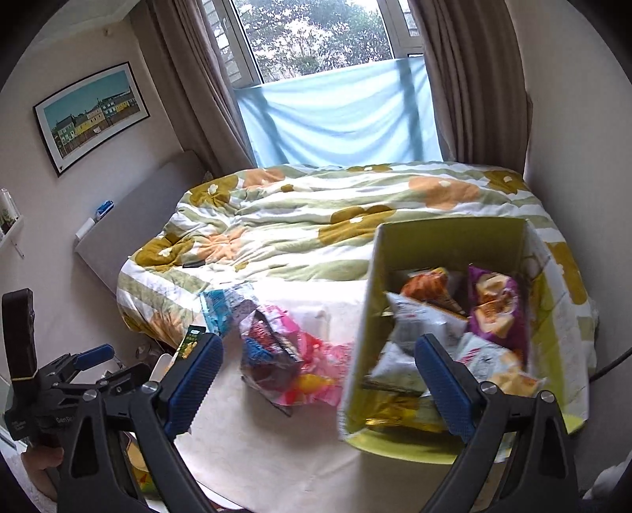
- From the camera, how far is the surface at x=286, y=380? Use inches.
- About 11.8 inches.
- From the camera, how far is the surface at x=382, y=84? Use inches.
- About 41.4 inches.
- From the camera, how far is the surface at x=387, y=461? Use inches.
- About 8.7 inches.
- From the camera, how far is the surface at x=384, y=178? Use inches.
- About 39.1 inches.
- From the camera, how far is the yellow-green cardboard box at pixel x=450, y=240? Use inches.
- About 13.1 inches.
